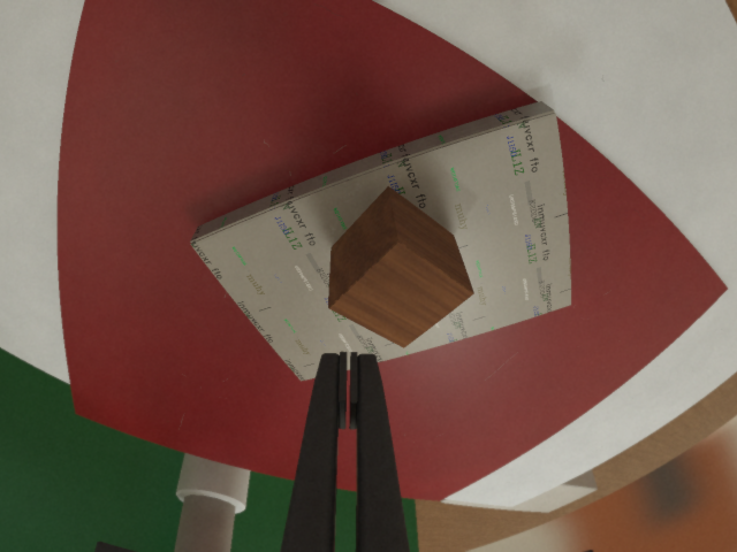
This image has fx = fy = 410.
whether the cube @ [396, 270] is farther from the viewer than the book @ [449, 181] no
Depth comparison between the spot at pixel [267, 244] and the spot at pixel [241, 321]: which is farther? the spot at pixel [241, 321]
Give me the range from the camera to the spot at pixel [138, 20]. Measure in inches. approximately 4.9 inches
